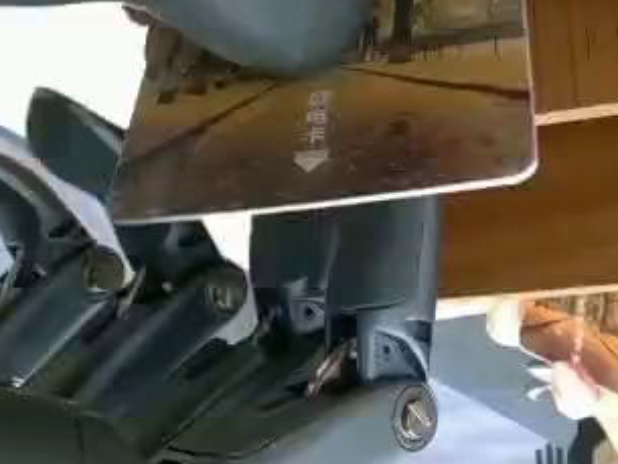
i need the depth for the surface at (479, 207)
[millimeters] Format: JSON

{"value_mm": 174}

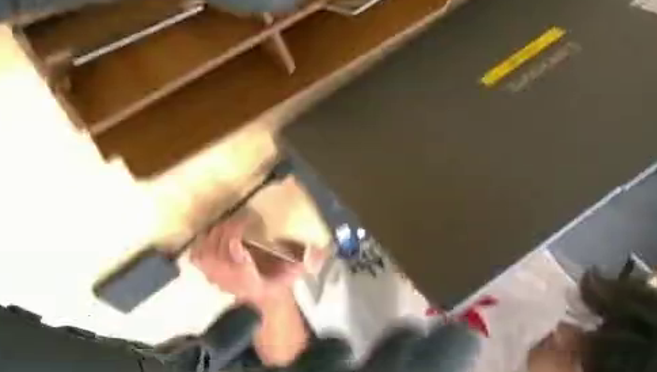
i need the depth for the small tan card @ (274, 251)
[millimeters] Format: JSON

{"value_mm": 562}

